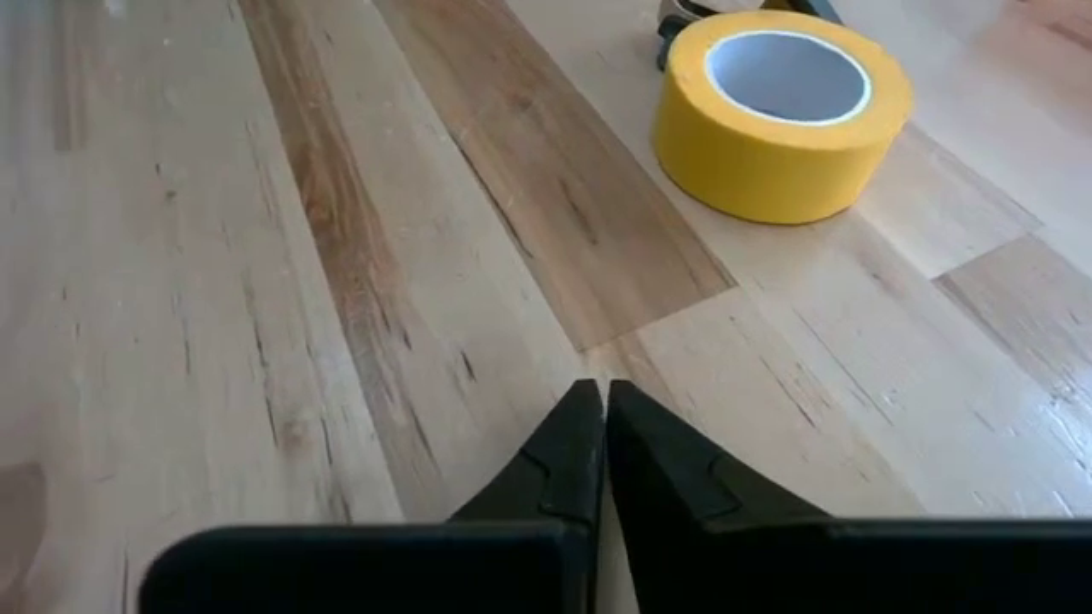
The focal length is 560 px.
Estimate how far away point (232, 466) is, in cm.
10.6
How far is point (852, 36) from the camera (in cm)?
15.1
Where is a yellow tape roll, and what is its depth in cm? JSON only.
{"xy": [787, 103], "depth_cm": 15.6}
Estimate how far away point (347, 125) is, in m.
0.162
